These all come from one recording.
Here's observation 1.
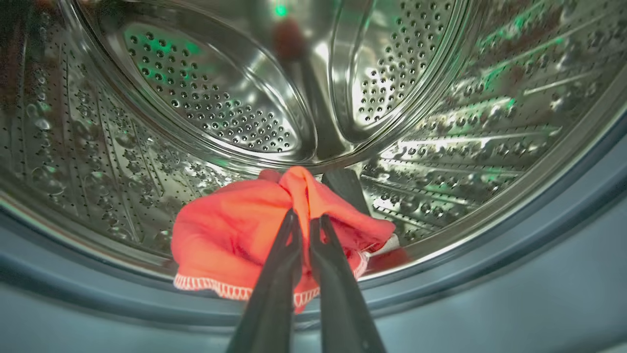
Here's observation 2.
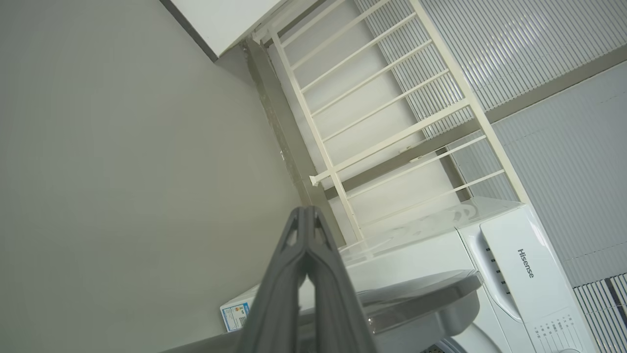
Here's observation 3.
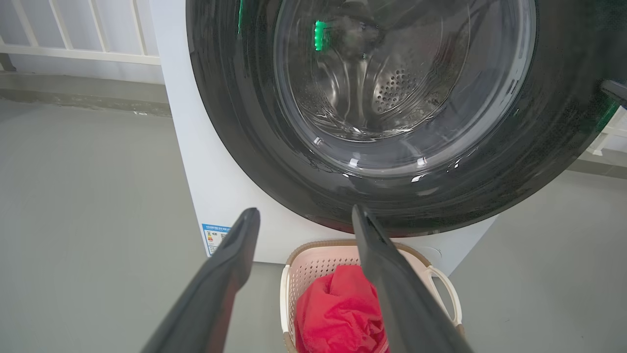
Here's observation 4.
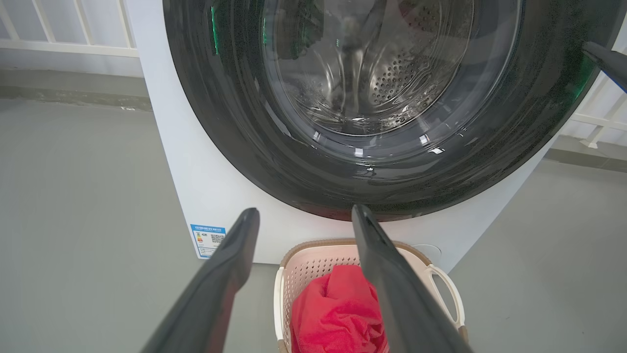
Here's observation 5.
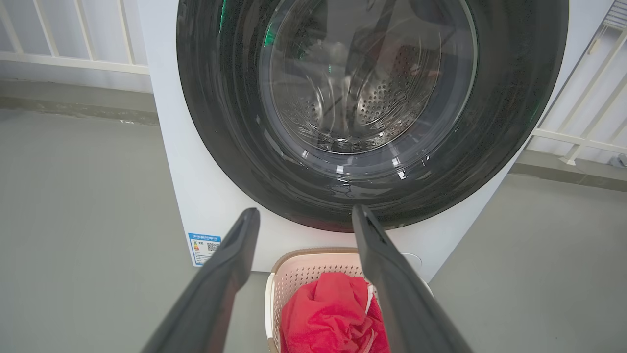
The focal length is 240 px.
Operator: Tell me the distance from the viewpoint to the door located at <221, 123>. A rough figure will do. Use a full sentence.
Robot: The door located at <221, 123> sits 31 cm from the camera.
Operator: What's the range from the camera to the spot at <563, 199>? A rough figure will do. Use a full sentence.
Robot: From the lens, the spot at <563, 199> is about 103 cm away.
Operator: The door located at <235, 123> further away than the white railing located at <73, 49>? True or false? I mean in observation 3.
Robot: false
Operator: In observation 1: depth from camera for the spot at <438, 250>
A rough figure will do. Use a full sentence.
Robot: In camera coordinates, the spot at <438, 250> has a depth of 19 cm.
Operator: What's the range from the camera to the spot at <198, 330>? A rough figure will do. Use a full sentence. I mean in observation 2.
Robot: Seen from the camera, the spot at <198, 330> lies at a depth of 61 cm.
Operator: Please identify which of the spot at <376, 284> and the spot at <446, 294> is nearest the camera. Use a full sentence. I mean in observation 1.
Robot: In the comparison between the spot at <376, 284> and the spot at <446, 294>, the closer to the camera is the spot at <446, 294>.
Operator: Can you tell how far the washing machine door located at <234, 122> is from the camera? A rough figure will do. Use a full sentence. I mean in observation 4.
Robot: The washing machine door located at <234, 122> sits 28 cm from the camera.
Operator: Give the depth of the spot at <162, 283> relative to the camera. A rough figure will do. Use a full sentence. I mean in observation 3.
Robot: Looking through the camera, the spot at <162, 283> is about 49 cm away.
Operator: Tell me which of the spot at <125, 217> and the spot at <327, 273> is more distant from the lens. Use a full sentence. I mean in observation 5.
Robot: Of the spot at <125, 217> and the spot at <327, 273>, the more remote from the camera is the spot at <125, 217>.
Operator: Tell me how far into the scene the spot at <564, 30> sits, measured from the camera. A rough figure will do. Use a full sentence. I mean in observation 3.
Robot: The scene depth at the spot at <564, 30> is 23 cm.
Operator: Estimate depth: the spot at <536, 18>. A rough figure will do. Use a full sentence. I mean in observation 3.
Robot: The distance between the lens and the spot at <536, 18> is 24 cm.
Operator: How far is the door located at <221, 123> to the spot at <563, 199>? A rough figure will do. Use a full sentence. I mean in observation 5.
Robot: Measured point to point, the door located at <221, 123> and the spot at <563, 199> are 145 cm apart.
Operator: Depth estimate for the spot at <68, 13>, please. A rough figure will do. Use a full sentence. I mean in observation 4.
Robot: The depth of the spot at <68, 13> is 83 cm.
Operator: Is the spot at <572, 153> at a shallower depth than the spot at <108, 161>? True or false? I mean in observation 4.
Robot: false
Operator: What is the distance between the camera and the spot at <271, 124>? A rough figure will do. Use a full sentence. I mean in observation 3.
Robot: The photo places the spot at <271, 124> at a depth of 32 cm.
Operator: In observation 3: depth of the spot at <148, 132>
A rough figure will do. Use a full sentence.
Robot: The spot at <148, 132> is at a depth of 92 cm.
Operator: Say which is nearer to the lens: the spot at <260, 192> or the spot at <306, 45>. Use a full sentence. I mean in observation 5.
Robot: Comparing the spot at <260, 192> with the spot at <306, 45>, the nearer to the camera is the spot at <306, 45>.
